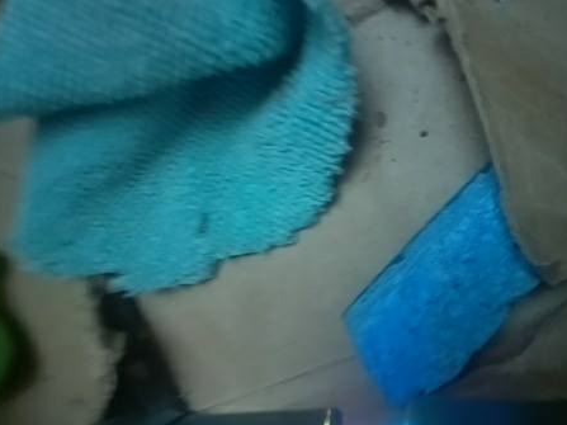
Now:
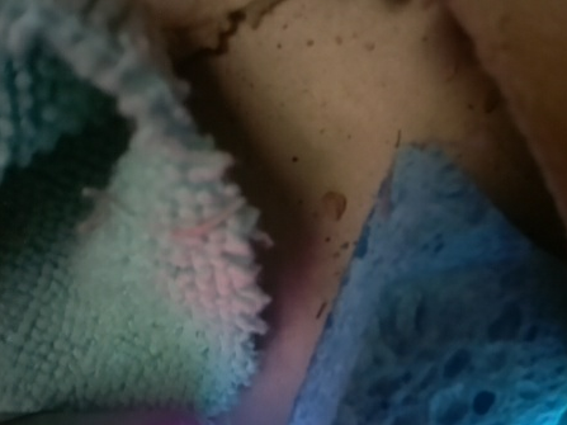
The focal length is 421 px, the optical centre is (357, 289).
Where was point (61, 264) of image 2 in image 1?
[229, 134]
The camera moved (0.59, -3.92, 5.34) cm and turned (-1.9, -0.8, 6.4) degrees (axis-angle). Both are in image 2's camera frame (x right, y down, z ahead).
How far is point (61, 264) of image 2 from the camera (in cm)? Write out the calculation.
In image 1: (229, 134)
Lens distortion: too large to triangulate
Depth by eye ≈ 6.1 cm
